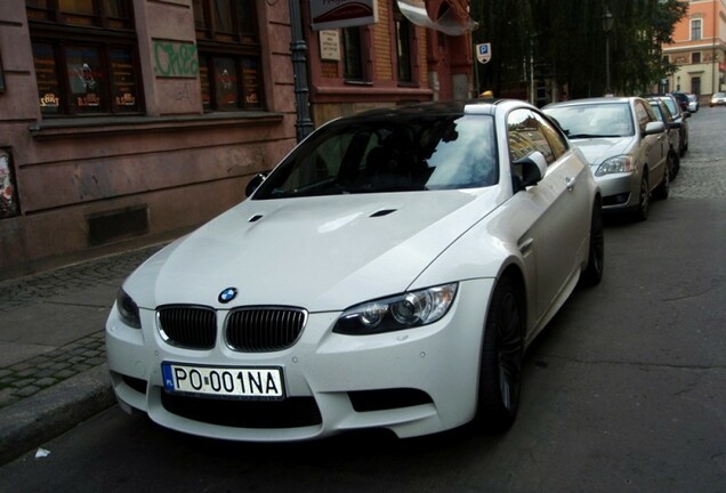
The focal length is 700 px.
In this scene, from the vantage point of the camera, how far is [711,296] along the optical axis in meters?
5.52

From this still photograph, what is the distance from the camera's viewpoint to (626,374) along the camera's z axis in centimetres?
409

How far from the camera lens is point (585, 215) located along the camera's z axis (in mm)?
5430

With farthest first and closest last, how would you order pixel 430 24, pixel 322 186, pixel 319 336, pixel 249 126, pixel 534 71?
pixel 534 71
pixel 430 24
pixel 249 126
pixel 322 186
pixel 319 336

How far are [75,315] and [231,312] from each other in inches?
130

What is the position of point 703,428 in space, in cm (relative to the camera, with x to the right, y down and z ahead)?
(162, 87, 336)

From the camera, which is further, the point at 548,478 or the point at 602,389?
the point at 602,389

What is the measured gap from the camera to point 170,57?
9141mm

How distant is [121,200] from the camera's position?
8.42 metres

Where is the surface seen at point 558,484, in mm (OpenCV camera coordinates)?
(813, 989, 2926)

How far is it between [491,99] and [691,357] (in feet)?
7.20

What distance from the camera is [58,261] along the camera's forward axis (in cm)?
762

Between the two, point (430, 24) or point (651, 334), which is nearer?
point (651, 334)

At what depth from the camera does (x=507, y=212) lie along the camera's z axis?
3812 mm

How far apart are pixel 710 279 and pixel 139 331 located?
4862 mm

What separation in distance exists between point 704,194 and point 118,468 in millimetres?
10403

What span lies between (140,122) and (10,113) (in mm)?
1693

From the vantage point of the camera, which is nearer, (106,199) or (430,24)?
(106,199)

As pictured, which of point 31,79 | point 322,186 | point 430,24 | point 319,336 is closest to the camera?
point 319,336

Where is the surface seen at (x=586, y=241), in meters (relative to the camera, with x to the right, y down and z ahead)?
(1.75, -0.04, 5.52)

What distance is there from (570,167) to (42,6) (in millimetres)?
5955

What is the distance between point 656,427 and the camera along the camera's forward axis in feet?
11.1

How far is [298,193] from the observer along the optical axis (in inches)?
179
